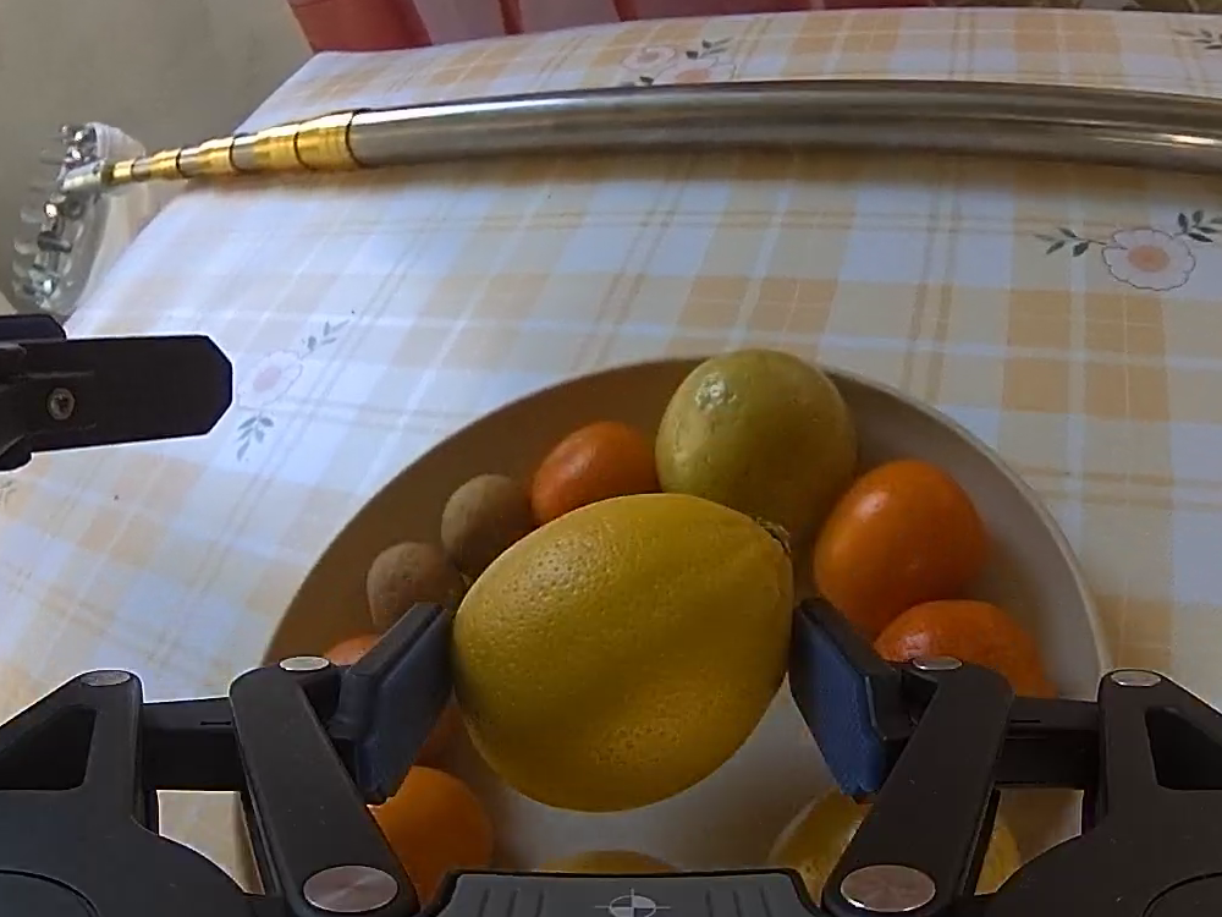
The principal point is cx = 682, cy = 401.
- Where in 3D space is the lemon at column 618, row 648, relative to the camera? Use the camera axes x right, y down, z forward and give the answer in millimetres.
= (-1, 30, 112)
